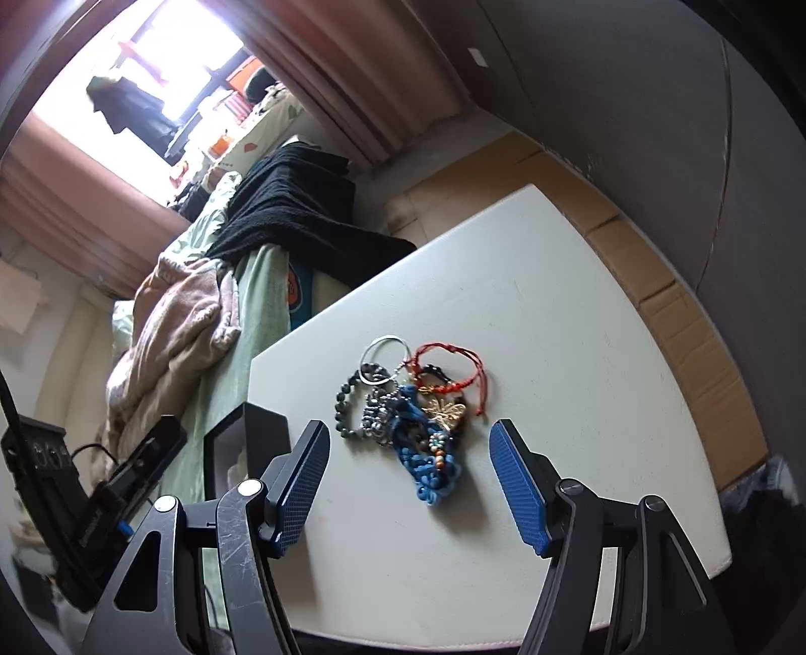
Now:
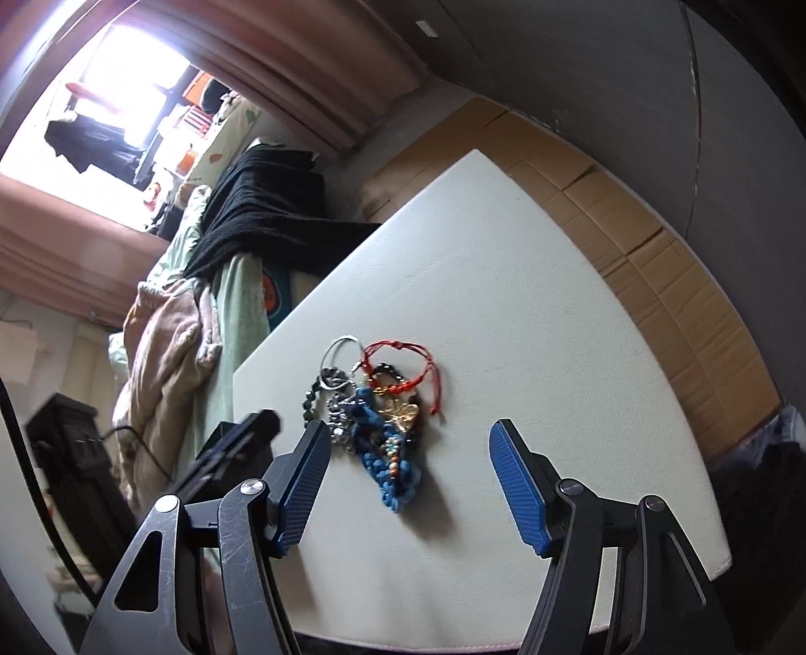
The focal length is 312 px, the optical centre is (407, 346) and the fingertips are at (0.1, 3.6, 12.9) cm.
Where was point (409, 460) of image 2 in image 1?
[453, 455]
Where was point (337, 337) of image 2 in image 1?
[380, 336]
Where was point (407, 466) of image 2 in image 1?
[451, 460]
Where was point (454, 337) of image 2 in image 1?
[504, 348]
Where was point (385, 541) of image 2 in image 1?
[410, 536]
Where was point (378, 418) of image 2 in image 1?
[422, 415]
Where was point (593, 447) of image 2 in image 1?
[621, 458]
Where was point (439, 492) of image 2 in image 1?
[475, 488]
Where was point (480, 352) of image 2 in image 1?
[527, 365]
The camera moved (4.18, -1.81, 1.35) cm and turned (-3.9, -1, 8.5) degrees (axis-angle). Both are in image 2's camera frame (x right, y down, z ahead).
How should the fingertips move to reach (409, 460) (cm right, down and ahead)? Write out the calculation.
Same point in image 1: (453, 455)
Lens distortion: small
Corrected for the turn = (453, 455) rotated by (3.9, 1, -8.5) degrees = (471, 424)
Disparity in x = 471 - 409 = 62 px
Pixels from centre = 471 - 407 = 64 px
Depth = (focal length × move right - pixels from centre × move ahead) / disparity = (312 × 4.18 - 64 × 1.35) / 62 = (1304.16 - 86.4) / 62 = 1217.76 / 62 = 19.6 cm
Right of the camera ≈ 0.1 cm
Down from the camera ≈ 7.4 cm
From the fingertips = (right, down, depth) - fingertips = (0.1, 7.4, 19.6) - (0.1, 3.6, 12.9) = (0.0, 3.8, 6.7) cm
Between the fingers? no
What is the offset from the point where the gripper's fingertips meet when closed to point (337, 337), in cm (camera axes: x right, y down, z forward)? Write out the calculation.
Same point in image 1: (380, 336)
Lens distortion: small
Corrected for the turn = (380, 336) rotated by (3.9, 1, -8.5) degrees = (383, 318)
Disparity in x = 383 - 337 = 46 px
Pixels from centre = 383 - 407 = -24 px
Depth = (focal length × move right - pixels from centre × move ahead) / disparity = (312 × 4.18 - (-24) × 1.35) / 46 = (1304.16 - (-32.4)) / 46 = 1336.56 / 46 = 29.1 cm
Right of the camera = (x - centre x) × depth / focal length = (337 - 407) × 29.1 / 312 = -6.5 cm
Down from the camera = (y - centre y) × depth / focal length = (337 - 346) × 29.1 / 312 = -0.8 cm
From the fingertips = (right, down, depth) - fingertips = (-6.5, -0.8, 29.1) - (0.1, 3.6, 12.9) = (-6.6, -4.4, 16.2) cm
Between the fingers? no
